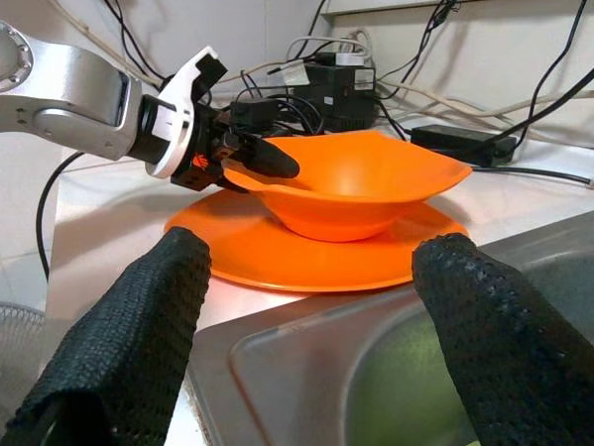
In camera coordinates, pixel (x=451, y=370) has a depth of 3.3 inches.
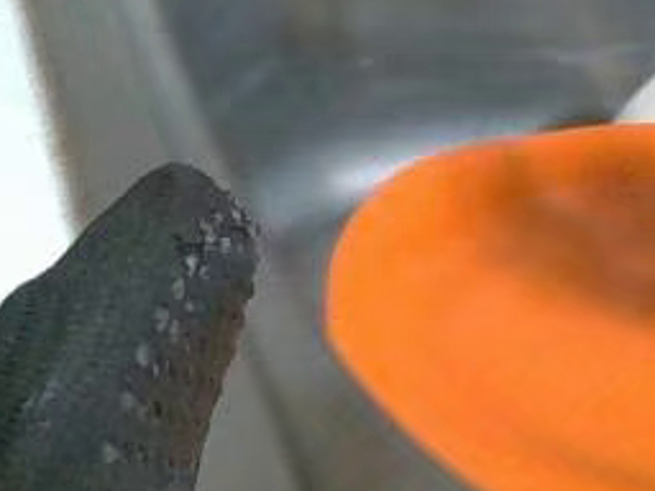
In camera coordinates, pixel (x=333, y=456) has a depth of 6.8 inches.
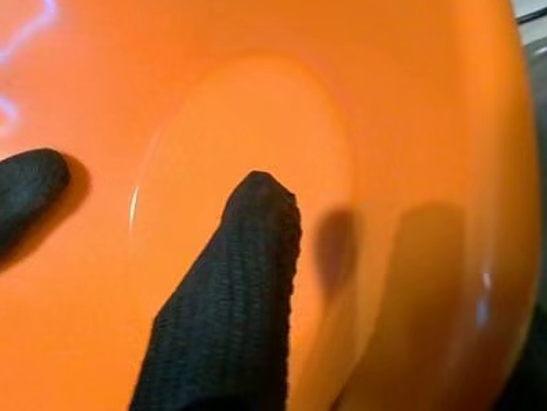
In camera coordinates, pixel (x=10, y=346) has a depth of 7.4 inches.
